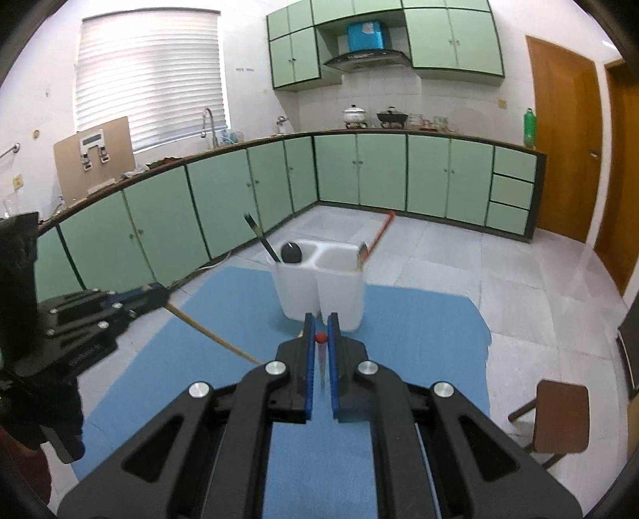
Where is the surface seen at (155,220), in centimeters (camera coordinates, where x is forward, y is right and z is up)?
(117.7, -95.8, 23.7)

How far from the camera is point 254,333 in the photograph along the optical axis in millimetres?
402

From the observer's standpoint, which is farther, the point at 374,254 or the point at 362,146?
the point at 362,146

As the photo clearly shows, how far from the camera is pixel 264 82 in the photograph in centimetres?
208.9

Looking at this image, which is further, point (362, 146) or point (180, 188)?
point (362, 146)

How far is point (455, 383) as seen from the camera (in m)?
0.28

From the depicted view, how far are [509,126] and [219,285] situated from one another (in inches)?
101.72

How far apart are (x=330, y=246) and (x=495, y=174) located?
182.6 centimetres

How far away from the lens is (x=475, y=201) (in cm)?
165.2

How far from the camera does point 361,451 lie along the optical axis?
0.22m

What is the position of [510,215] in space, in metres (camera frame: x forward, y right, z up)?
(1.515, 1.535, 0.371)

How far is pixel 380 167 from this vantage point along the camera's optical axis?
200.2 centimetres

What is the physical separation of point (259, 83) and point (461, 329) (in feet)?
9.09

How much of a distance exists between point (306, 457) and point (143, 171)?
4.904ft

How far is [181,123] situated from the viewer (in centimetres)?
156.2

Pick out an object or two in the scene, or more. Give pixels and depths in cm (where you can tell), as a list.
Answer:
- red-ended chopstick (320,338)
- holder (323,292): 36.3 cm
- brown stool (559,415)

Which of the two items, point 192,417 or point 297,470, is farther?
point 297,470

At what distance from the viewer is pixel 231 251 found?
1779mm
